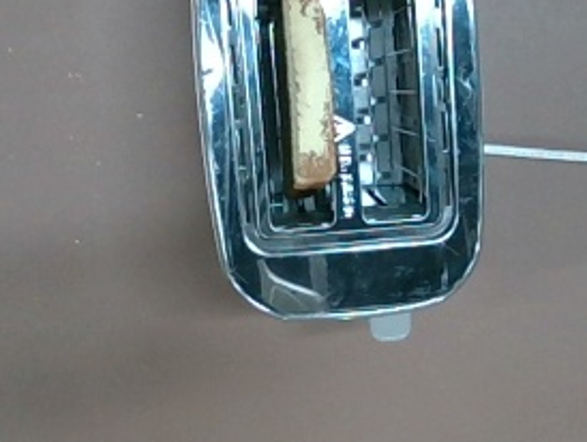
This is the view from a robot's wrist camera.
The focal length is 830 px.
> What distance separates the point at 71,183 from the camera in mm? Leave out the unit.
635
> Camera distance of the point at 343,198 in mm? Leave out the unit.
465
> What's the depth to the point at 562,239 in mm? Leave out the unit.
651
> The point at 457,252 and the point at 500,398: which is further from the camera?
point at 500,398
